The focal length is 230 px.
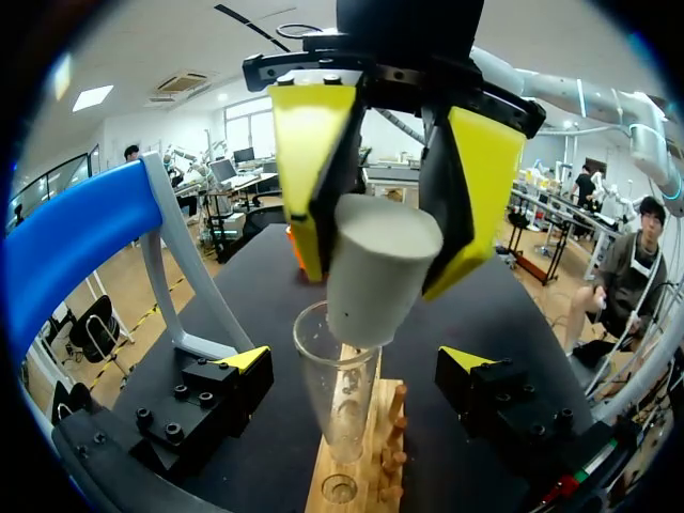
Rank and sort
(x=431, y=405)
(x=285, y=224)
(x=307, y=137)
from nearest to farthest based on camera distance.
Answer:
(x=307, y=137), (x=431, y=405), (x=285, y=224)

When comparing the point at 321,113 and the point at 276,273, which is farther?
the point at 276,273

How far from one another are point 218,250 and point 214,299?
87.66 inches

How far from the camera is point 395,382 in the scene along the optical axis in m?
0.23

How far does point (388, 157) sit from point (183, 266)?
3880 mm

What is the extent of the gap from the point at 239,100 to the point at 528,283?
21.811 ft

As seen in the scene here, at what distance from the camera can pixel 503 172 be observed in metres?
0.07

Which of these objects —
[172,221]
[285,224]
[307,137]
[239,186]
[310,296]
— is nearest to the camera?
[307,137]

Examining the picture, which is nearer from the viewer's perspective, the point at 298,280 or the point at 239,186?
the point at 298,280

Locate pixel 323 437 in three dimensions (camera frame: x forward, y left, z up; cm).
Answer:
(17.9, 3.0, -17.1)

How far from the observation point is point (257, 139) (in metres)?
4.69

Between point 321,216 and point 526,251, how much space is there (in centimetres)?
327.6

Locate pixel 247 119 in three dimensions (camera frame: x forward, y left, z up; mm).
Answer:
(4418, 2687, 3779)

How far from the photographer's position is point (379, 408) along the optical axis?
0.664 ft

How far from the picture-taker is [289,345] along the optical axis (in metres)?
0.29

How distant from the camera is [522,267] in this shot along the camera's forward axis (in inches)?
77.60

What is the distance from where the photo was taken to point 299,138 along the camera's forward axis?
0.07m

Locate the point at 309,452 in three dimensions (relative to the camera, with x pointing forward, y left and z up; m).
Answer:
(0.167, 0.043, -0.185)

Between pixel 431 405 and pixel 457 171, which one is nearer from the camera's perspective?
pixel 457 171

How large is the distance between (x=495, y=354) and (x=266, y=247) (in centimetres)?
54.5

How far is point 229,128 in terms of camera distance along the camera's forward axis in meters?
4.50

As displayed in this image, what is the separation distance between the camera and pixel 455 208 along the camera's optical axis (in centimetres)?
6.9

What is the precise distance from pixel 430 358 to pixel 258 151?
6.04 metres
